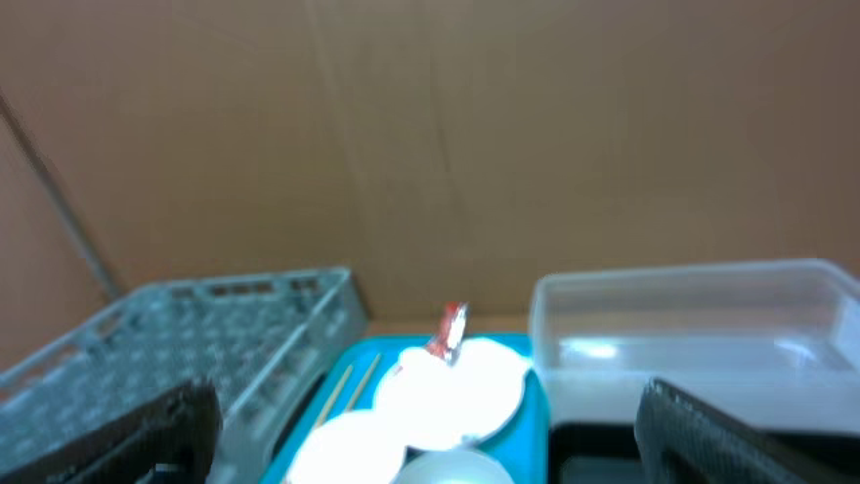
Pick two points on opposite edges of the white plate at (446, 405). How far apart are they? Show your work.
Actual size ≈ 18.2 cm
Edges: (374, 408), (522, 384)
Size in the image = √((522 − 374)² + (408 − 384)²) = 150 px
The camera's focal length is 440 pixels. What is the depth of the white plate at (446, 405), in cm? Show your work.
Depth = focal length × actual size / size in the image = 440 × 18.2 / 150 = 53.4 cm
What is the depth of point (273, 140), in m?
0.68
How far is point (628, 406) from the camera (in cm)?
42.3
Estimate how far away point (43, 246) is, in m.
0.90
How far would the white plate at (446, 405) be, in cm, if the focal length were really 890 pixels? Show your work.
Depth = focal length × actual size / size in the image = 890 × 18.2 / 150 = 108.0 cm
